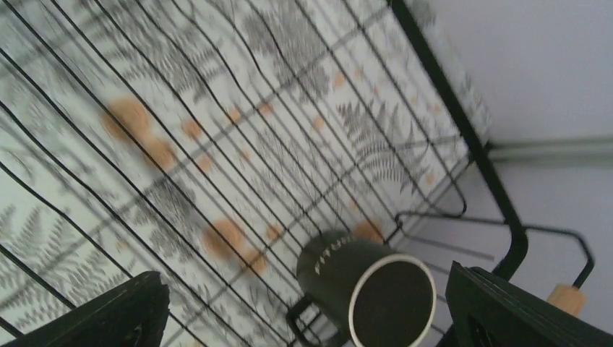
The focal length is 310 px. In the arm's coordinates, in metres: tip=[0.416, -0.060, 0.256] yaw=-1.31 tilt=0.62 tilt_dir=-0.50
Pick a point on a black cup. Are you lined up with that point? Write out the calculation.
Black cup: pixel (369, 290)
Spot straight below the gripper: (212, 208)
Error right in the picture ≈ 0.104 m
Error up in the picture ≈ -0.059 m
Picture right, in the arm's axes = (cos(yaw), sin(yaw)) = (cos(-1.31), sin(-1.31)) = (0.258, -0.966)
Picture up, in the arm's axes = (-sin(yaw), cos(yaw)) = (0.966, 0.258)
Move = error right * picture right + error up * picture up = 0.104 * (0.258, -0.966) + (-0.059) * (0.966, 0.258) = (-0.030, -0.116) m
Target = tip + move = (0.416, -0.060) + (-0.030, -0.116) = (0.386, -0.176) m
Length of the move = sqrt((-0.030)^2 + (-0.116)^2) = 0.120 m
Lined up (within 0.02 m)? 0.120 >= 0.02, so no
